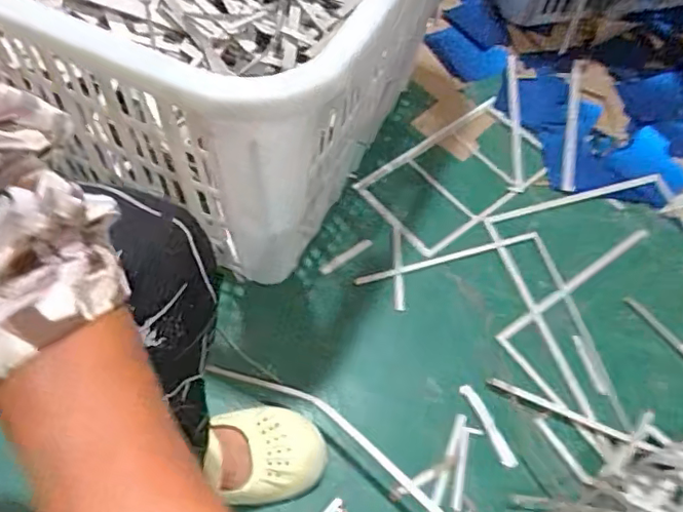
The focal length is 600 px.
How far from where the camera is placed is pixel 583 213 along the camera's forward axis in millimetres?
888

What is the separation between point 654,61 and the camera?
1.059 metres

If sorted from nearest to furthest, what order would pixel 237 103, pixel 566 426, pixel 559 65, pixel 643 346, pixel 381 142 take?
pixel 237 103 < pixel 566 426 < pixel 643 346 < pixel 381 142 < pixel 559 65

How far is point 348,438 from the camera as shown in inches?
26.57

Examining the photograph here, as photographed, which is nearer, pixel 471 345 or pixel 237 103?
pixel 237 103

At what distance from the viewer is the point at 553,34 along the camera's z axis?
3.691 ft

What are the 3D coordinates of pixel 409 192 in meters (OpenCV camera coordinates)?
(0.102, -0.095, 0.894)

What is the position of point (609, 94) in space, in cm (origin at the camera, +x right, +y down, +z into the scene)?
(46.1, -27.7, 102.1)

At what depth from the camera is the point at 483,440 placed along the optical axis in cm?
70.5

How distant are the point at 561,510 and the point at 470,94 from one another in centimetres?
65.6

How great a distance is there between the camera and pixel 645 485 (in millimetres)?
680

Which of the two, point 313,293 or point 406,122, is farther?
point 406,122

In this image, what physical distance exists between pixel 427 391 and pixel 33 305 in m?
0.593

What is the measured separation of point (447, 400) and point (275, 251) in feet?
0.907

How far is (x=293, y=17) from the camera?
73.7 cm

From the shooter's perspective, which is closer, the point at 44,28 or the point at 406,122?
the point at 44,28

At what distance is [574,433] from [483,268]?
9.53 inches

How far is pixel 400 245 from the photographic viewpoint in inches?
32.93

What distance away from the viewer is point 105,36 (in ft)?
1.455

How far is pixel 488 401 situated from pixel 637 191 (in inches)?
17.13

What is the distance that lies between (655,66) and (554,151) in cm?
29.3

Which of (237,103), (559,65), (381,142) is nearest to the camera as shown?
(237,103)

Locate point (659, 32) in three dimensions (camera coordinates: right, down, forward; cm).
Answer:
(58.0, -40.8, 108.2)
